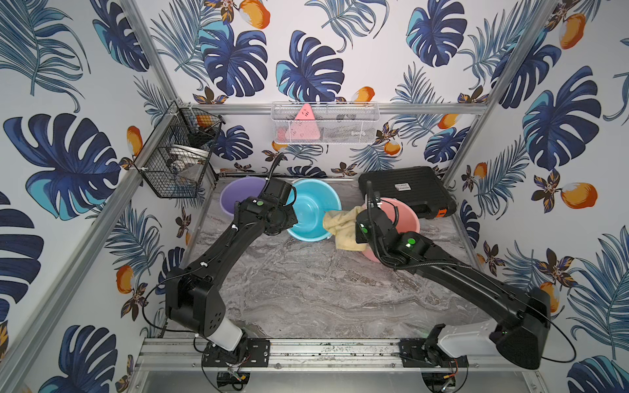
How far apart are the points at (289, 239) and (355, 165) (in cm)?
50.0
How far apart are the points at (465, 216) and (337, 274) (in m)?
0.66
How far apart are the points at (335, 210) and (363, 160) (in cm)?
42.8
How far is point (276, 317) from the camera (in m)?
0.83
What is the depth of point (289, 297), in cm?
87.6
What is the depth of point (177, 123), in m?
0.91
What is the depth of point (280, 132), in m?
0.90
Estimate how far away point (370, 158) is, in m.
1.17
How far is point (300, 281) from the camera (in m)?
0.91
